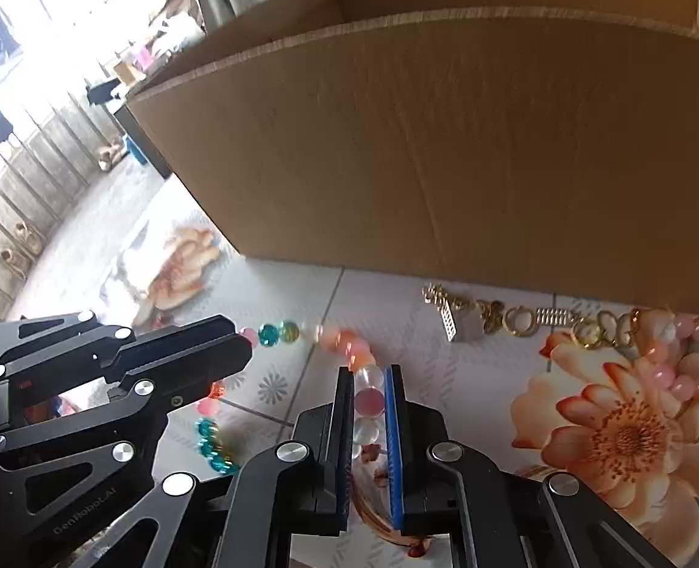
Of point (674, 125) and point (160, 220), the one farther from the camera is point (160, 220).
Point (209, 100) appears at a camera distance of 124 mm.
Of the cardboard box located at (486, 131) and point (376, 370), nearest the camera position is the cardboard box located at (486, 131).
Between point (385, 123) and point (487, 96), the object deeper in the scene is point (385, 123).
The direct distance between point (385, 123) and the cardboard box located at (486, 131) works out to 32 mm.
The estimated depth of point (641, 336) from the camera is 120 mm.
